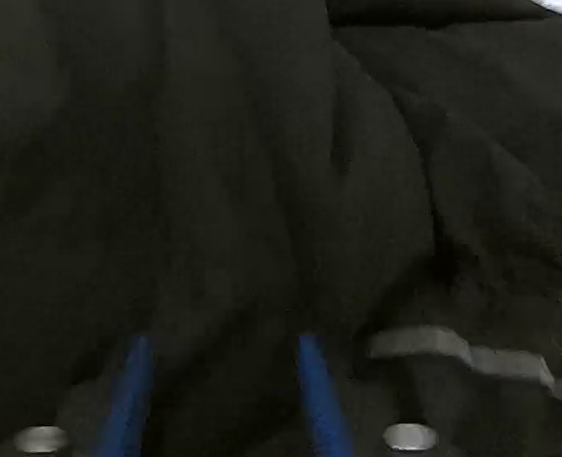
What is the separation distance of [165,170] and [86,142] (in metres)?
0.020

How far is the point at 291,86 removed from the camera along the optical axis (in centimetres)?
12.3

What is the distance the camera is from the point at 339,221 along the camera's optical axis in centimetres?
12.1

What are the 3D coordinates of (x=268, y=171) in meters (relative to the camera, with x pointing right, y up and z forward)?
(-0.003, 0.013, 0.122)

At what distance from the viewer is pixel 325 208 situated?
12.1 cm

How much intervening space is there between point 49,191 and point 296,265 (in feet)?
0.198

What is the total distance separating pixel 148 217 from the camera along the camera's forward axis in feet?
0.388

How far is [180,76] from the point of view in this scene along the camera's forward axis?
4.86 inches

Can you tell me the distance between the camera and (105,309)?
0.364 feet

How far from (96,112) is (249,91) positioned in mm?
38

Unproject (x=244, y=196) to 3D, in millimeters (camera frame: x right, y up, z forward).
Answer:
(-8, 7, 120)

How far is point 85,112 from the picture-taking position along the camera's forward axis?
117 mm

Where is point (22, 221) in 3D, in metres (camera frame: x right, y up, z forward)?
(-0.059, 0.001, 0.110)

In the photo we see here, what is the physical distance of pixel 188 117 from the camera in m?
0.122

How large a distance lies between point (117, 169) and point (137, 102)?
1.7cm

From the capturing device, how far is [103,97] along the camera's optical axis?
119mm

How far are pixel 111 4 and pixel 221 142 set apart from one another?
4.9cm

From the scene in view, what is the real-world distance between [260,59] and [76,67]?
4.6 centimetres
